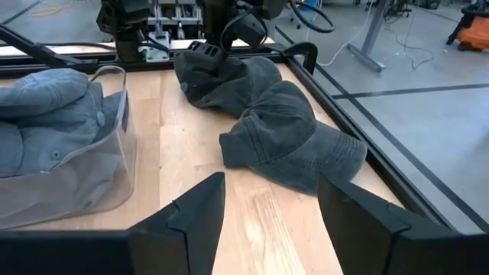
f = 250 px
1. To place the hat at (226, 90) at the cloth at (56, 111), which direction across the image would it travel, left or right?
Left.
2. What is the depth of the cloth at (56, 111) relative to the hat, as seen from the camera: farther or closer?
Closer.
